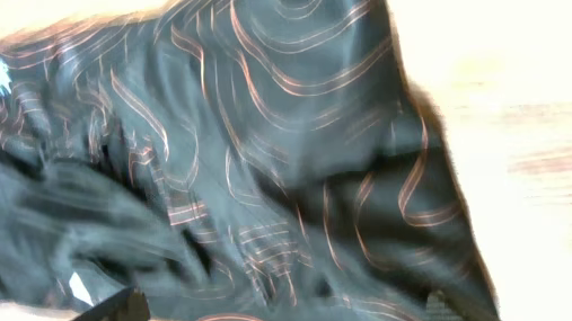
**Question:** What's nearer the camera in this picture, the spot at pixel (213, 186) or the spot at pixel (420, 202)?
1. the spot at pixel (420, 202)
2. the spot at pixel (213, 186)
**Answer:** 1

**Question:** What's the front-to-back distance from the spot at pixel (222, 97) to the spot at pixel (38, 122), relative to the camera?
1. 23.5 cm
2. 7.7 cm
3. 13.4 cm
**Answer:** 2

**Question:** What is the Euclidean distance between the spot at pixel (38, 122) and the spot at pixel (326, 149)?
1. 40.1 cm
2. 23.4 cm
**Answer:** 2

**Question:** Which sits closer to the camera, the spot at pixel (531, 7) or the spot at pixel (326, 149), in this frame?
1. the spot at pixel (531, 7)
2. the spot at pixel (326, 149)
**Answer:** 1

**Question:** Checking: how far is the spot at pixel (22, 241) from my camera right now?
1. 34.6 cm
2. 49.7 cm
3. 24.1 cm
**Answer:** 1

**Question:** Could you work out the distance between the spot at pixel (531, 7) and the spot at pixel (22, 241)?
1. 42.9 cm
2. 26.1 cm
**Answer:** 1

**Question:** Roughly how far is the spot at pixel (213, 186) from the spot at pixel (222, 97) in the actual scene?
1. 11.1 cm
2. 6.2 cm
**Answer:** 2

